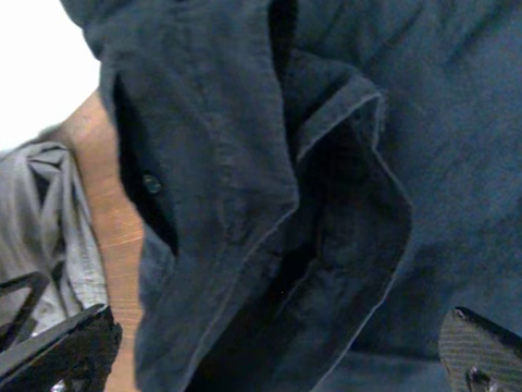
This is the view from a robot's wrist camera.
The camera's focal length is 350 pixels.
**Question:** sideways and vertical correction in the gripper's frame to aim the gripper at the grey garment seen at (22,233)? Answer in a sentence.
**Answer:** Move the gripper 10.9 inches to the left and 4.8 inches down.

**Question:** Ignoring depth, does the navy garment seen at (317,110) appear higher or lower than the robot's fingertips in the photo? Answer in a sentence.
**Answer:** The navy garment seen at (317,110) is higher in the photo.

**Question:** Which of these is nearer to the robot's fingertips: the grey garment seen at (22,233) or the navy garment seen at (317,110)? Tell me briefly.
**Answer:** Looks like the navy garment.

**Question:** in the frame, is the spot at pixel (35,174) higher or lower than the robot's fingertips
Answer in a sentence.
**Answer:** The spot at pixel (35,174) is higher in the frame.

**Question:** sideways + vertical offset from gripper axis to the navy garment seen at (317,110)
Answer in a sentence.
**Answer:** It's 0.6 inches to the right and 1.8 inches up in the gripper's frame.

